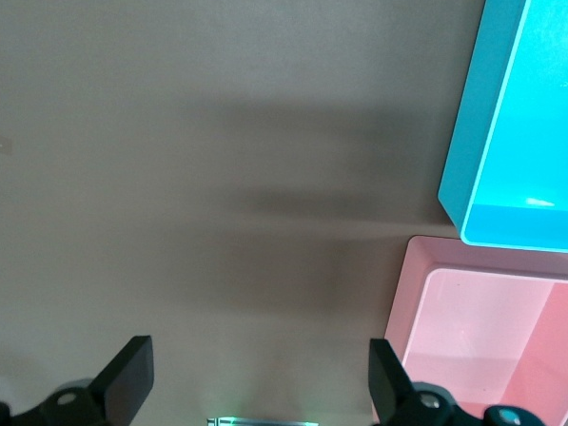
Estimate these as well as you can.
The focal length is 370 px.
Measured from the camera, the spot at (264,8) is 39 cm away.
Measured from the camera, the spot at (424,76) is 42 cm away.
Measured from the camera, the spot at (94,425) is 9 cm away.
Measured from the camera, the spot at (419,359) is 58 cm away.
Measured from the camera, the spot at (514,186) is 46 cm away.
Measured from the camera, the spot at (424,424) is 9 cm away.
